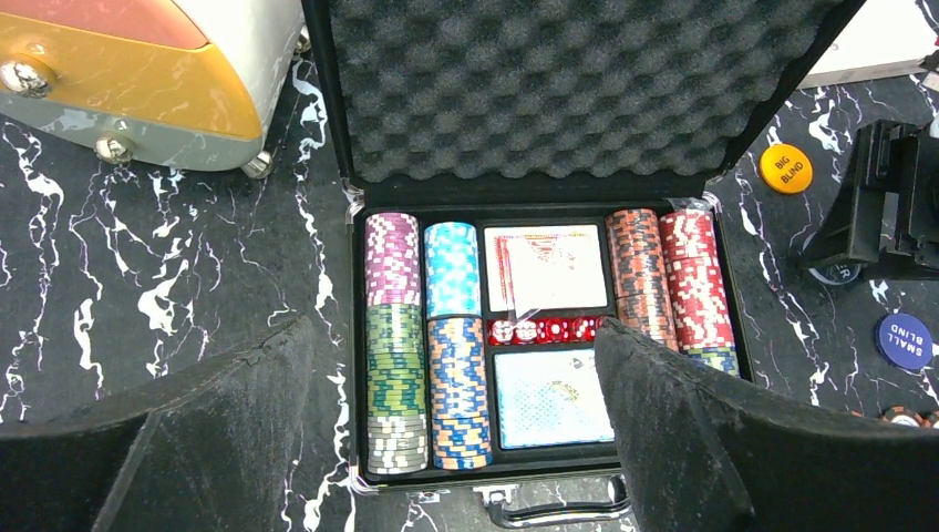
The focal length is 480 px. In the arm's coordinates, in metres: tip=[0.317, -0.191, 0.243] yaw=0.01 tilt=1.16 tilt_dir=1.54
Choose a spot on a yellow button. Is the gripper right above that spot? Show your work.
Yellow button: at (784, 161)
Going straight down, the gripper lands at: (430, 373)
Error right in the picture ≈ 0.323 m
Error up in the picture ≈ 0.194 m
Picture right, in the arm's axes = (cos(yaw), sin(yaw)) = (cos(0.01), sin(0.01)) = (1.000, 0.010)
Picture up, in the arm's axes = (-sin(yaw), cos(yaw)) = (-0.010, 1.000)
Move = error right × picture right + error up × picture up = 0.323 × (1.000, 0.010) + 0.194 × (-0.010, 1.000) = (0.321, 0.197) m
New position = tip + move = (0.317, -0.191) + (0.321, 0.197) = (0.638, 0.006) m
Length of the move = √(0.321² + 0.197²) = 0.377 m
Lined up (within 0.02 m)? 0.377 ≥ 0.02, so no
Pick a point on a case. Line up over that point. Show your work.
Case: at (526, 113)
Going straight down, the gripper lands at: (430, 373)
Error right in the picture ≈ 0.058 m
Error up in the picture ≈ 0.162 m
Picture right, in the arm's axes = (cos(yaw), sin(yaw)) = (cos(0.01), sin(0.01)) = (1.000, 0.010)
Picture up, in the arm's axes = (-sin(yaw), cos(yaw)) = (-0.010, 1.000)
Move = error right × picture right + error up × picture up = 0.058 × (1.000, 0.010) + 0.162 × (-0.010, 1.000) = (0.056, 0.163) m
New position = tip + move = (0.317, -0.191) + (0.056, 0.163) = (0.373, -0.028) m
Length of the move = √(0.056² + 0.163²) = 0.172 m
Lined up before the move (within 0.02 m)? 0.172 ≥ 0.02, so no
